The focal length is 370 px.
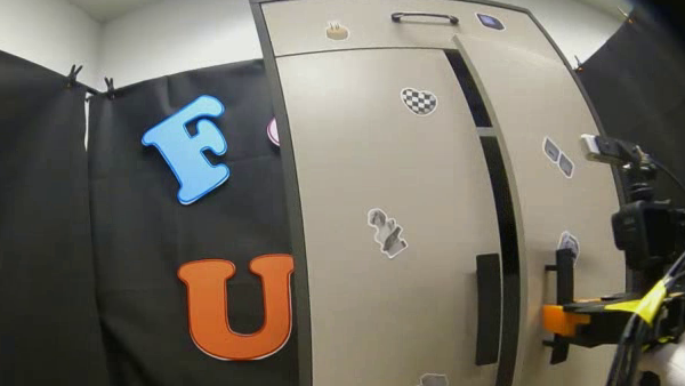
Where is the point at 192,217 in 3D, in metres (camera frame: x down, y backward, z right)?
(0.070, -0.941, -0.410)

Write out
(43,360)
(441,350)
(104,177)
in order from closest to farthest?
(441,350)
(43,360)
(104,177)

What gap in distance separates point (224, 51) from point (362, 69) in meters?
1.24

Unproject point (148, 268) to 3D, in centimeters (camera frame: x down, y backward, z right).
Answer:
(22.6, -87.0, -52.3)

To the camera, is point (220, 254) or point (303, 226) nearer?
point (303, 226)

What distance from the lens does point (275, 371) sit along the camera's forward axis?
868 mm

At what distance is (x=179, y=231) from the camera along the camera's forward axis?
921mm

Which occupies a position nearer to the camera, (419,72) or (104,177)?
(419,72)

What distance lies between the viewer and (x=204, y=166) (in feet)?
3.25

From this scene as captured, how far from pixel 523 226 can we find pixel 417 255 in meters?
0.17

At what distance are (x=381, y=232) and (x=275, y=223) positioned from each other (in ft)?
1.91

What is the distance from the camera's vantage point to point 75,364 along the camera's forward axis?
0.61 meters

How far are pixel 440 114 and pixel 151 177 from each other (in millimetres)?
825

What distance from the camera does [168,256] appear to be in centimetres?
89.4

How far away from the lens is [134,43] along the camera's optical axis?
1.50 m

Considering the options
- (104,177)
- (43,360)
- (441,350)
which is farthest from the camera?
(104,177)

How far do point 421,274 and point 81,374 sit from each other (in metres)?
0.85

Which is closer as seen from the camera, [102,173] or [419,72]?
[419,72]

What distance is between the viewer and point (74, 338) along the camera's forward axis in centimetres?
64.3

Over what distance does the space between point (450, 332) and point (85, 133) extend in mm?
1066

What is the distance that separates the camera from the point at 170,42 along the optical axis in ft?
4.95

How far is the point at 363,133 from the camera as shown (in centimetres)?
47.3

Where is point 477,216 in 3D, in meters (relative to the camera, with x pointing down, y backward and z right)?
(0.024, -0.457, 0.178)
